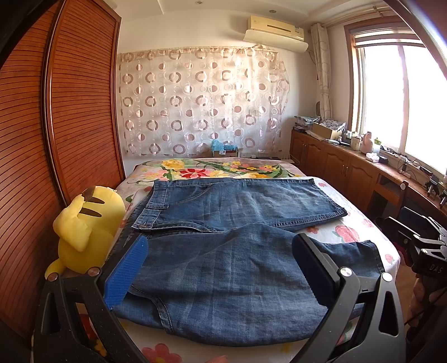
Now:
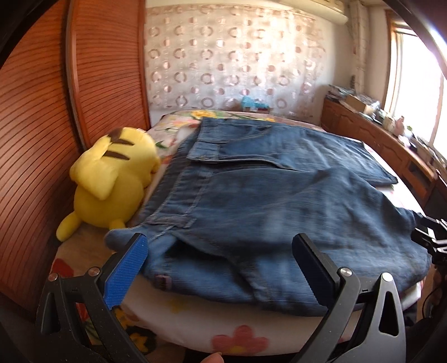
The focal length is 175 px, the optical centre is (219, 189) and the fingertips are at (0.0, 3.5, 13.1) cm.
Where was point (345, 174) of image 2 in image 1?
[256, 230]
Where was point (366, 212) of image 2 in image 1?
[283, 260]
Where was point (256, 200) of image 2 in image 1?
[173, 260]
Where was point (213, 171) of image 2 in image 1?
[149, 237]
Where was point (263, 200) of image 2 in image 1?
[178, 259]
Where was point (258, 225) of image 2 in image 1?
[166, 279]
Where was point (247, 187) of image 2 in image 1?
[168, 250]
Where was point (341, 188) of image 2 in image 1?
[249, 244]
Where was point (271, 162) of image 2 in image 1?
[191, 228]
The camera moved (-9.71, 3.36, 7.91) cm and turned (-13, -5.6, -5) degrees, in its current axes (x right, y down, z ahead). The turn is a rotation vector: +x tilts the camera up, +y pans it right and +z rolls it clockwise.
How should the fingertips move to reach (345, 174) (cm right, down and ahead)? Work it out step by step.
In image 1: (256, 230)
Lens distortion: too large to triangulate
Depth by eye ≈ 21.0 cm
Right of the camera ≈ 18.9 cm
Down from the camera ≈ -2.3 cm
From the fingertips = (right, down, depth) - fingertips = (18.9, -2.3, 21.0) - (0.0, 3.5, 13.1) = (18.9, -5.8, 7.9) cm
Between the fingers? no
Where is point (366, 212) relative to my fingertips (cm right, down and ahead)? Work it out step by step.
In image 1: (283, 260)
Lens distortion: too large to triangulate
Depth by eye ≈ 18.7 cm
Right of the camera ≈ 22.0 cm
Down from the camera ≈ 3.4 cm
From the fingertips = (right, down, depth) - fingertips = (22.0, 3.4, 18.7) - (0.0, 3.5, 13.1) = (22.0, -0.1, 5.6) cm
Between the fingers? no
